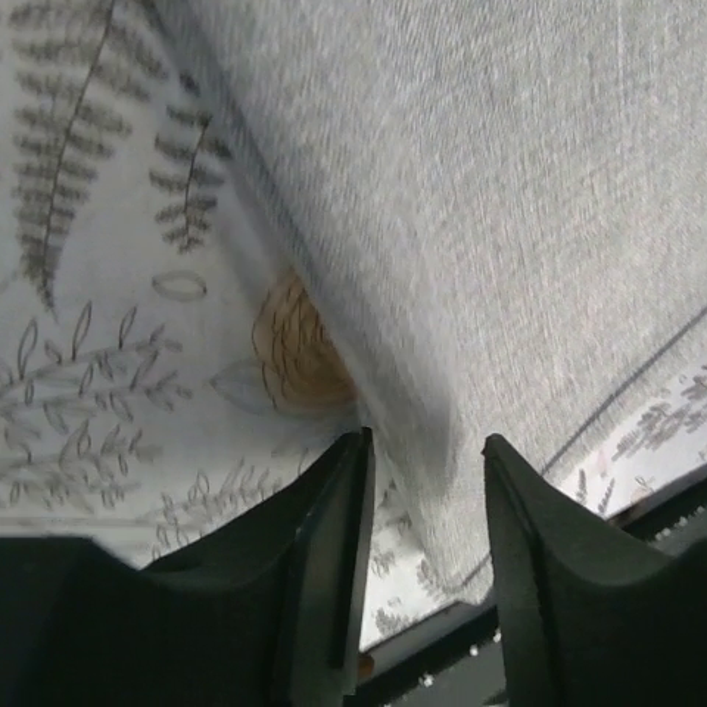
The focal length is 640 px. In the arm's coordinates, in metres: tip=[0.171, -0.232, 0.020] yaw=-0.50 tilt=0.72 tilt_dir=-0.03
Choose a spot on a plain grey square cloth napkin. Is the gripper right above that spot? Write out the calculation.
Plain grey square cloth napkin: at (548, 170)
Where the gripper would land: (410, 428)
Error right in the image ~ 0.041 m
Error up in the image ~ 0.054 m
Image right, in the arm's axes = (cos(yaw), sin(yaw)) = (cos(-0.50), sin(-0.50)) = (0.878, -0.479)
Image up, in the arm's axes = (-sin(yaw), cos(yaw)) = (0.479, 0.878)
Move = error right * image right + error up * image up = 0.041 * (0.878, -0.479) + 0.054 * (0.479, 0.878) = (0.062, 0.028) m
Goal = tip + move = (0.171, -0.232) + (0.062, 0.028) = (0.233, -0.204) m
Length of the move = sqrt(0.062**2 + 0.028**2) = 0.068 m
Lined up (within 0.02 m)? 0.068 >= 0.02, so no
